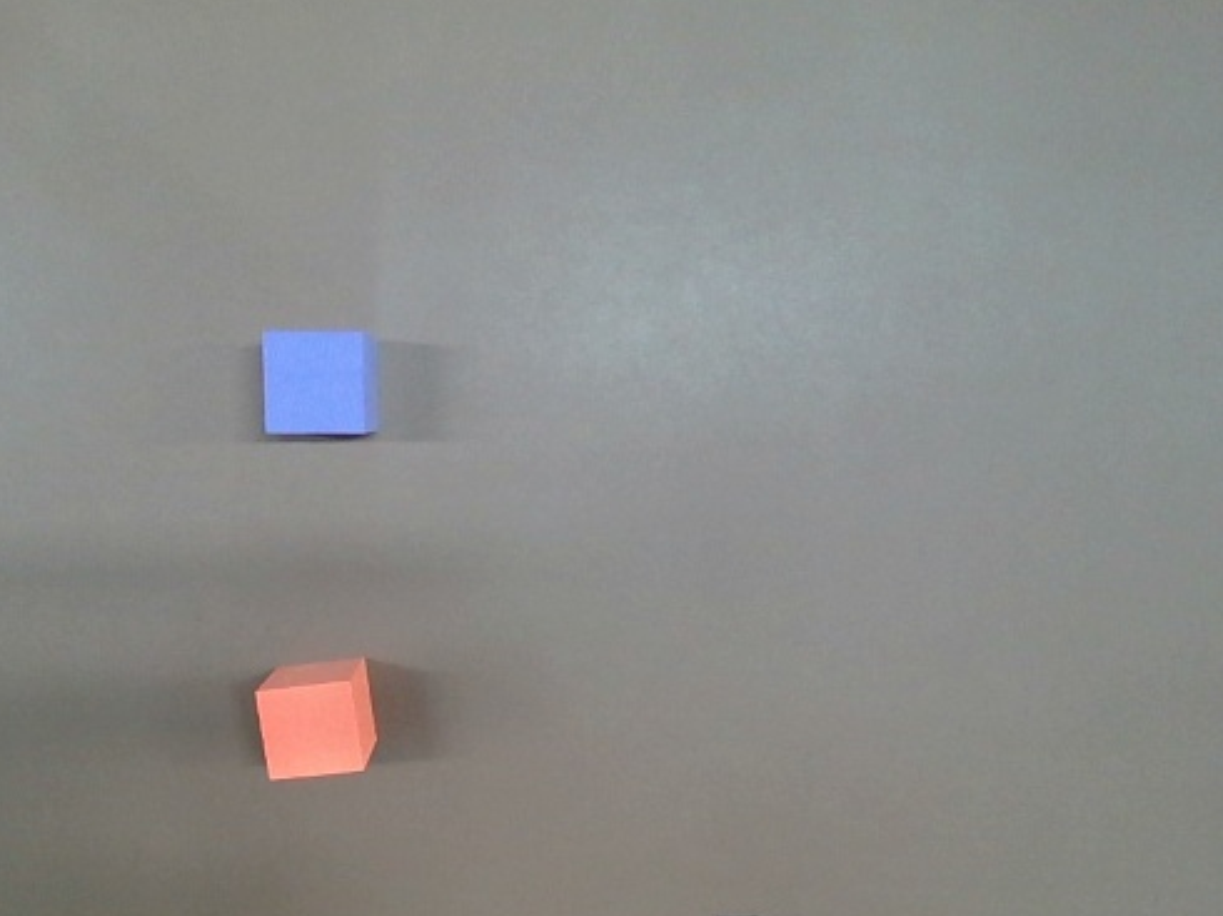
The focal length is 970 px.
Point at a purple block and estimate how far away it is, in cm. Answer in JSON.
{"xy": [313, 383], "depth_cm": 56.7}
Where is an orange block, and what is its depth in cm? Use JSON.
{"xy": [313, 722], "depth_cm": 60.8}
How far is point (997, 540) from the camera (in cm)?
64.0
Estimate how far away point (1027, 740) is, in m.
0.666
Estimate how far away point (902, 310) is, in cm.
61.2
